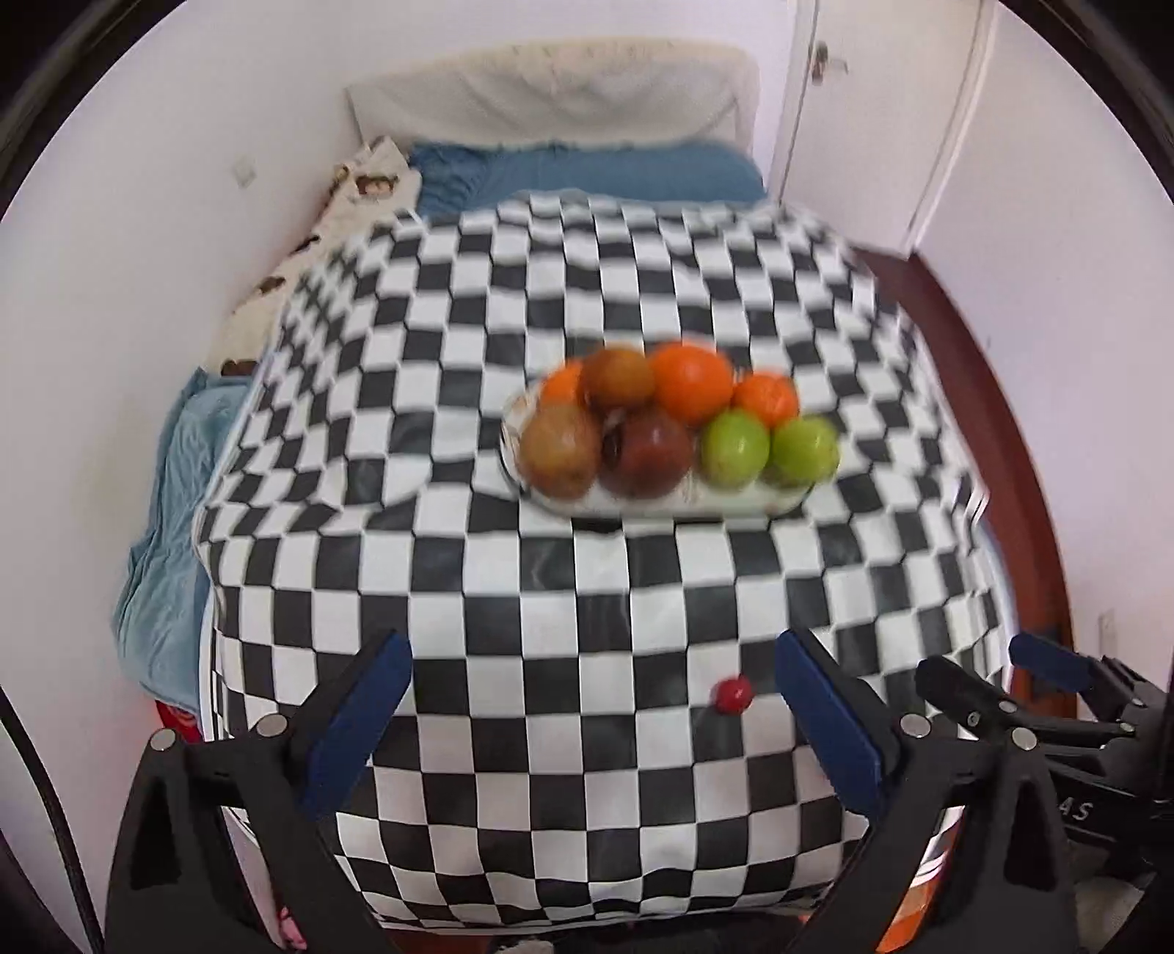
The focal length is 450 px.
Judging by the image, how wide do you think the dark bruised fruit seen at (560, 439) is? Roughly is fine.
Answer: 54 mm.
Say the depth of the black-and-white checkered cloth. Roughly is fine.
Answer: 257 mm.
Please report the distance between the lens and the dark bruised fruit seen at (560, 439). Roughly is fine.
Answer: 291 mm.
